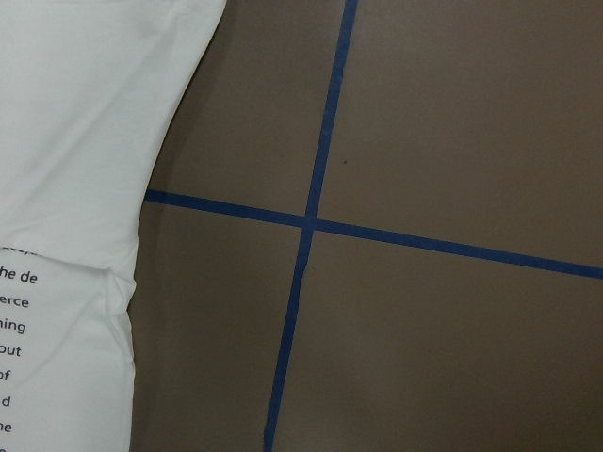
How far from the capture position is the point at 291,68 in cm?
36.0

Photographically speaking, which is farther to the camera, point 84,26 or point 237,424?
point 237,424

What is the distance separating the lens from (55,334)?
1.179 ft

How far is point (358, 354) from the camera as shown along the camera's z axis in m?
0.39

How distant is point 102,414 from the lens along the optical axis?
14.54 inches

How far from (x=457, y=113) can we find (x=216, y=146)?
0.21m

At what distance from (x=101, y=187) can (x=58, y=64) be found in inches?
4.04

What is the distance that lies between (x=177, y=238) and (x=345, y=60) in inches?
8.04

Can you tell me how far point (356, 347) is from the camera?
384mm

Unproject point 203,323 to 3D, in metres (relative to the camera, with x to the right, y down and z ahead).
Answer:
(-0.084, 0.085, 0.372)

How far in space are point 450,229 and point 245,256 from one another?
180mm

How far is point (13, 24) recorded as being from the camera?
0.34m

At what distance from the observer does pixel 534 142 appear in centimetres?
38.1

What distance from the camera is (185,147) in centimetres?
35.9

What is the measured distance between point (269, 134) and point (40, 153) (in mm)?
183

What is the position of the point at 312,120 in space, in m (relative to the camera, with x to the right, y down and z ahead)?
(0.008, -0.088, 0.365)

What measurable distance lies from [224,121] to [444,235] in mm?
212

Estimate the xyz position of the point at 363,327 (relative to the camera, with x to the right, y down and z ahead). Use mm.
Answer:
(53, 90, 383)

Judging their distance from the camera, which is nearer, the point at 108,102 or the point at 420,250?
the point at 108,102

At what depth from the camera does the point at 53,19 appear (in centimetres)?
34.3
